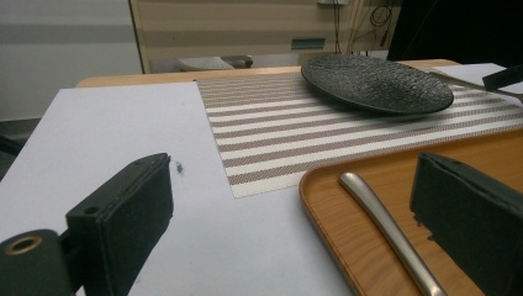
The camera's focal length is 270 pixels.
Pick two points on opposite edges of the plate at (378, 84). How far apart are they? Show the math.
Actual span ~ 19.9 cm
Opposite edges: (301, 69), (452, 100)
Span in pixels = sqrt((452 - 301)**2 + (100 - 69)**2) = 154 px
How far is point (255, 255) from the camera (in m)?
0.169
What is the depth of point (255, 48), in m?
1.466
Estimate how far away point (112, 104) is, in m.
0.316
